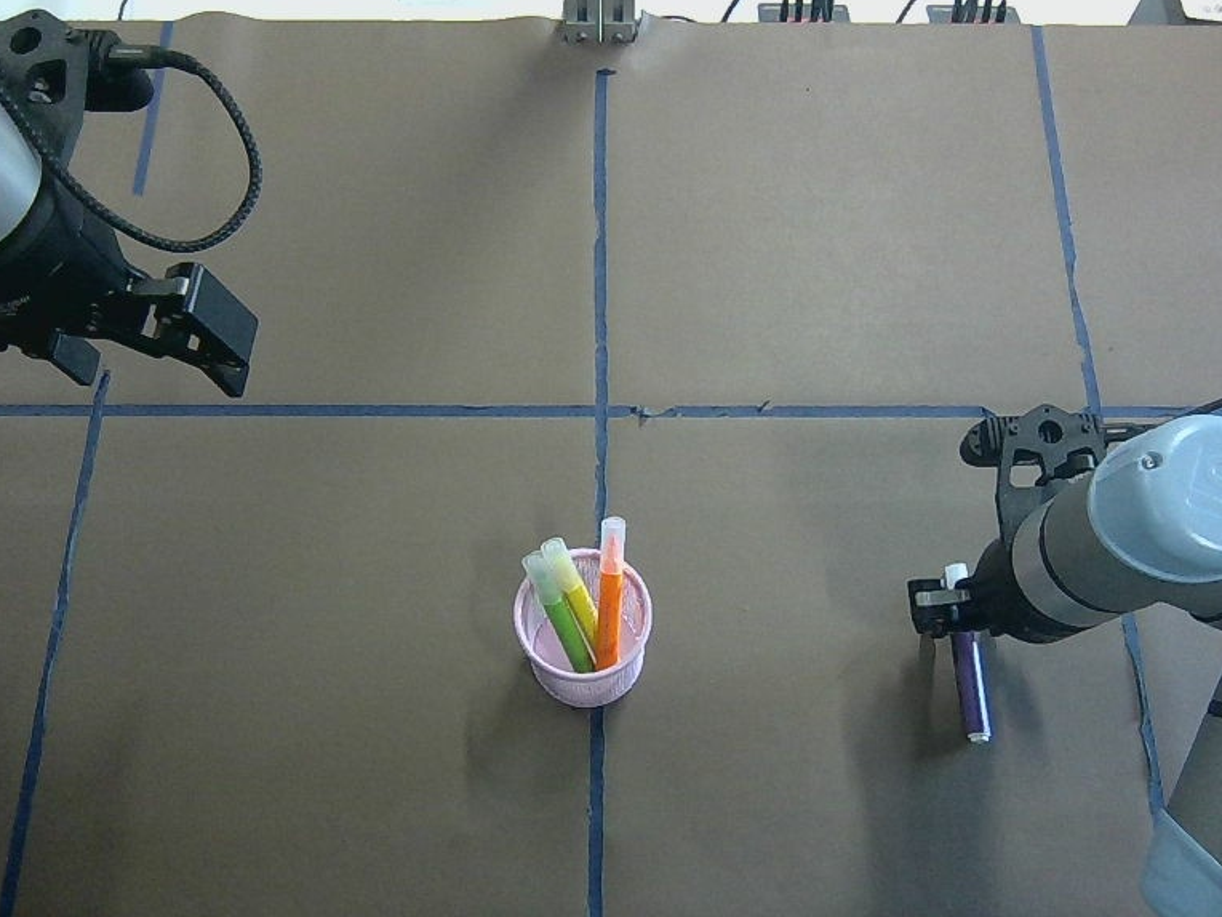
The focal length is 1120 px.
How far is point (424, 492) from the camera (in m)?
0.872
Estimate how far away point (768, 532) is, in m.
0.862
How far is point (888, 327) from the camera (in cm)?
93.1
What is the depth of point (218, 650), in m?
0.825
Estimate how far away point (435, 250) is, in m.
0.948
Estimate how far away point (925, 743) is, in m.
0.805
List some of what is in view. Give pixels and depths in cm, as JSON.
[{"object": "orange highlighter pen", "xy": [610, 564], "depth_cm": 74.1}, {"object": "green highlighter pen", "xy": [538, 570], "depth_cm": 73.6}, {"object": "yellow highlighter pen", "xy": [568, 573], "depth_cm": 75.0}, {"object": "pink mesh pen holder", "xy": [586, 562], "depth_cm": 75.8}, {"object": "aluminium frame post", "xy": [599, 5], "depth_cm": 99.2}]
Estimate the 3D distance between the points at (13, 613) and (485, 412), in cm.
38.2
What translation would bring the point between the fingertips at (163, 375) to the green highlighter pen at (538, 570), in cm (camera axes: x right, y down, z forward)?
20.6, 11.4, 9.7
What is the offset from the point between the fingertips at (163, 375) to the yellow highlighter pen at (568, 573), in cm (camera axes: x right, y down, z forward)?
22.5, 11.6, 11.1
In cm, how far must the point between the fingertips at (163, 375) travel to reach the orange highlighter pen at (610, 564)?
29.4
